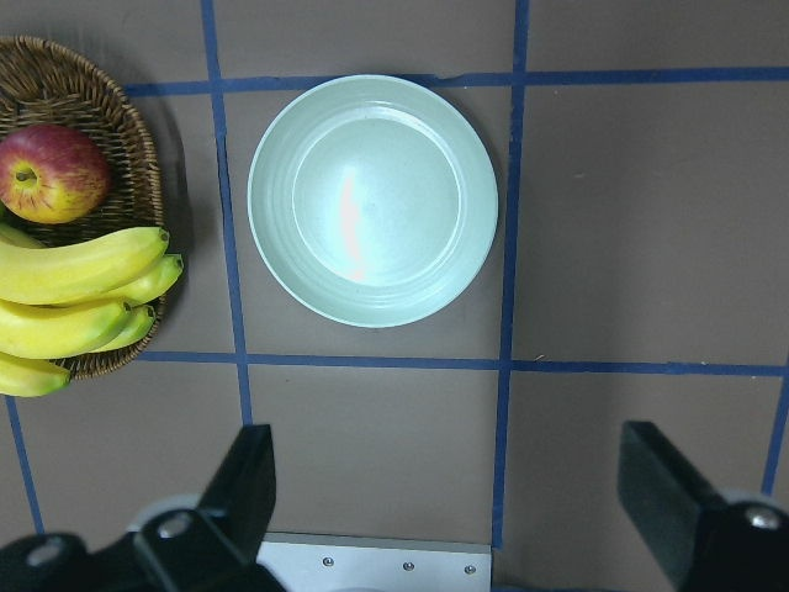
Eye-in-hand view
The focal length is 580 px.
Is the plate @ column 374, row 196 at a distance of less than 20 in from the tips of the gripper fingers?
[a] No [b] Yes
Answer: b
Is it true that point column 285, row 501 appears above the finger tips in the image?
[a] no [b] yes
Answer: a
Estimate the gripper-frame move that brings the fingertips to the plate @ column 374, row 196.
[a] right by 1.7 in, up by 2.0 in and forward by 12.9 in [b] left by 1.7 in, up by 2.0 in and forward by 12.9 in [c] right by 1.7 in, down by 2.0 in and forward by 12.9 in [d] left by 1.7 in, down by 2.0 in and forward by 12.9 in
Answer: b
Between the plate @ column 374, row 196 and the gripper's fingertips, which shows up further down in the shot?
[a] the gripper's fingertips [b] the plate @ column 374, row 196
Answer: a
